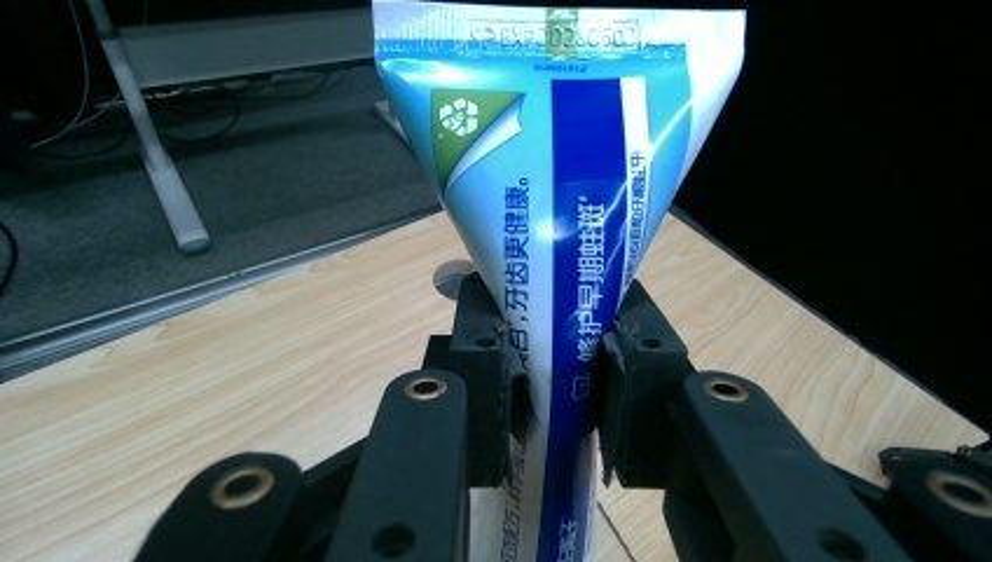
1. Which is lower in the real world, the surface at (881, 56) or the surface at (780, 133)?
The surface at (780, 133).
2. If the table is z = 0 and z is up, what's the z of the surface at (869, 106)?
Roughly 4.8 inches.
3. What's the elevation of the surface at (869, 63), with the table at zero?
Roughly 6.1 inches.
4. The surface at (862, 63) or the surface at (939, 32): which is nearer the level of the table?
The surface at (862, 63).
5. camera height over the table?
Roughly 12.7 inches.
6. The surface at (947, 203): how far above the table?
Roughly 2.9 inches.
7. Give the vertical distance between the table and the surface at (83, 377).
Roughly 0.0 inches.
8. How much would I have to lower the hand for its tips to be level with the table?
Roughly 9.3 inches.
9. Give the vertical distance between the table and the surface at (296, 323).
Roughly 0.0 inches.
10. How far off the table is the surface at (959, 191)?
Roughly 3.5 inches.
